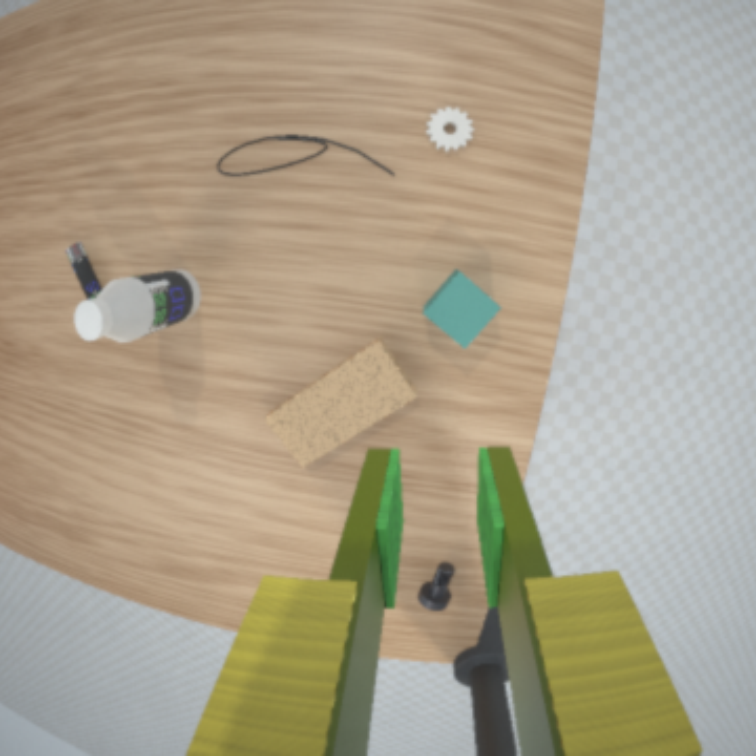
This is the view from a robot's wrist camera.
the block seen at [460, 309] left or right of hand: right
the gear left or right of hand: right
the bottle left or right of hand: left
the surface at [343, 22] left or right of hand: left
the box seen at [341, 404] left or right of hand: left
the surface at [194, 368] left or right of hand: left
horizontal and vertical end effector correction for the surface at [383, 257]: 49 mm to the left / 51 mm up
